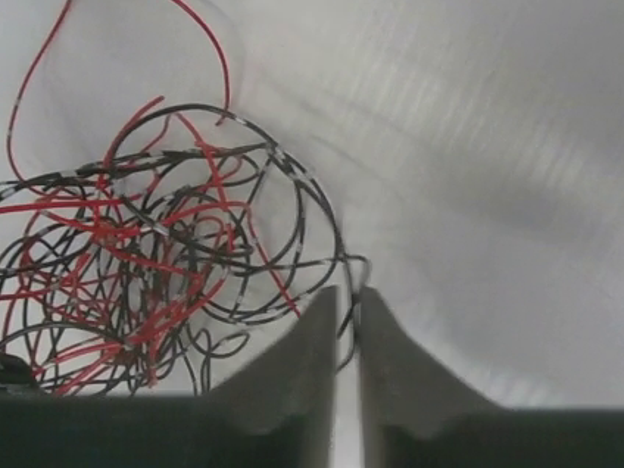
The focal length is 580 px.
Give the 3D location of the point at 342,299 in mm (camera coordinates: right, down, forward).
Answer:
(11, 23, 199)

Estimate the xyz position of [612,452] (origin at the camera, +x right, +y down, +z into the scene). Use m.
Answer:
(0.016, 0.012, 0.030)

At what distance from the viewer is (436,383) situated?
8.5 centimetres

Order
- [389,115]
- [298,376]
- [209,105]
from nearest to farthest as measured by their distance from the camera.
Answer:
[298,376], [389,115], [209,105]

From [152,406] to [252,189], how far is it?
7.05 inches

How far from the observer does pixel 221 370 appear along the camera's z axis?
22.6cm

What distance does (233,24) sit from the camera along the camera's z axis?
20.7 centimetres

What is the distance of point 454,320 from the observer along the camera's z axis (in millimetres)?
182

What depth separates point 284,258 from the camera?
0.208 m

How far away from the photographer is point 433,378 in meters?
0.086

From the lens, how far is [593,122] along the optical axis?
157 millimetres

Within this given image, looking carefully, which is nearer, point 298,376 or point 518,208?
point 298,376

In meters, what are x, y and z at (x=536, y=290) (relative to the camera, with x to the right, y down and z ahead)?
(0.069, 0.017, 0.169)

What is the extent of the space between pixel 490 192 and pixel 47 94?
0.193 m

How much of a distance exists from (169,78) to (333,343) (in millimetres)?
152

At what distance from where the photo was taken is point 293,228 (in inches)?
8.06

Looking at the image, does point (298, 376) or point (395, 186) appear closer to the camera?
point (298, 376)

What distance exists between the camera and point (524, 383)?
0.568 ft

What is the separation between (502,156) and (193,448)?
0.513 ft

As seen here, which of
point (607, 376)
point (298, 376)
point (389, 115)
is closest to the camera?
point (298, 376)

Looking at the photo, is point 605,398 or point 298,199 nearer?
point 605,398

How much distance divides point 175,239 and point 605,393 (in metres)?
0.158

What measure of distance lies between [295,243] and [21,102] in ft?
0.488
